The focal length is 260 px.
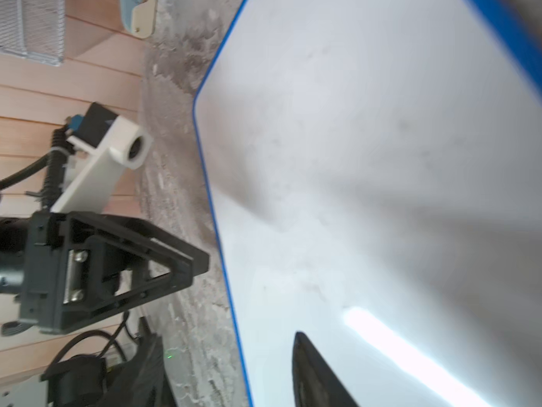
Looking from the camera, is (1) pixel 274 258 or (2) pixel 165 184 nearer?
(1) pixel 274 258

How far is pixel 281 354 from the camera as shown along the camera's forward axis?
18.3 centimetres

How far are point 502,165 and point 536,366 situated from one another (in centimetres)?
5.9

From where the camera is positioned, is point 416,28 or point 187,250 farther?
point 187,250

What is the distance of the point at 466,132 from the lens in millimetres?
105

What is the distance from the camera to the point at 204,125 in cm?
26.1

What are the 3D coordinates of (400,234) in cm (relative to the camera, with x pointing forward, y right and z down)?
(12.4, 5.4, 1.2)

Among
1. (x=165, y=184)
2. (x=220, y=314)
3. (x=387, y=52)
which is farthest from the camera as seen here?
(x=165, y=184)

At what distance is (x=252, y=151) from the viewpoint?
0.655ft

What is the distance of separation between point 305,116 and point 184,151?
19.0 centimetres

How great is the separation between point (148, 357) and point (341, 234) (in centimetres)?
10.6

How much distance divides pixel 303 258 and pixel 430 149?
0.08 metres

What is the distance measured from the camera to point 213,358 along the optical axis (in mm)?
261

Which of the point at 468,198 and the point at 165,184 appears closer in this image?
the point at 468,198

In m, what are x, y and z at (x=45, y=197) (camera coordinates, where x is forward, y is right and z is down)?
(0.141, -0.141, -0.003)

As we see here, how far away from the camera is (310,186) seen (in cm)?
15.9

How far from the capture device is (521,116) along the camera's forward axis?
0.313 ft

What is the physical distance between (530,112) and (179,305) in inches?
13.39

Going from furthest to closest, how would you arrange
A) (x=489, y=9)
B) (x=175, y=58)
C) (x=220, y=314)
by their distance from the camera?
(x=175, y=58), (x=220, y=314), (x=489, y=9)

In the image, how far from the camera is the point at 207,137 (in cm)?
25.8

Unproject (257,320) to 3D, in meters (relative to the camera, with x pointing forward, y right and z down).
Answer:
(0.203, -0.013, 0.084)

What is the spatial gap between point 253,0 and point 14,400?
0.45 m

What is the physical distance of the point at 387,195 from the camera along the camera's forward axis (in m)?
0.13
